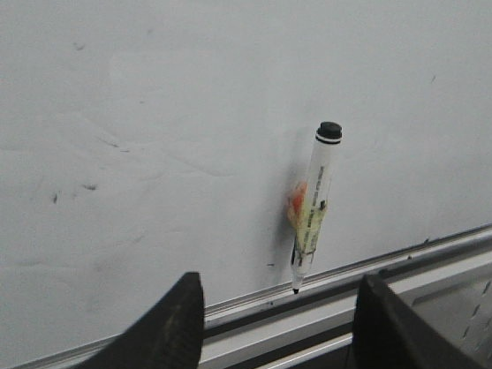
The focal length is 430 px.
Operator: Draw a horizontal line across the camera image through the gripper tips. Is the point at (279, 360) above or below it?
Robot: below
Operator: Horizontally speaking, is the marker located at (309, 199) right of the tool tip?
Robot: yes
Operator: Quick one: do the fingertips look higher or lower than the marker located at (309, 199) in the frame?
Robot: lower
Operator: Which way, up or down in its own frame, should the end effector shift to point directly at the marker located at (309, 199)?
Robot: down
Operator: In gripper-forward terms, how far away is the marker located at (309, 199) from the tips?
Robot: 15.3 centimeters
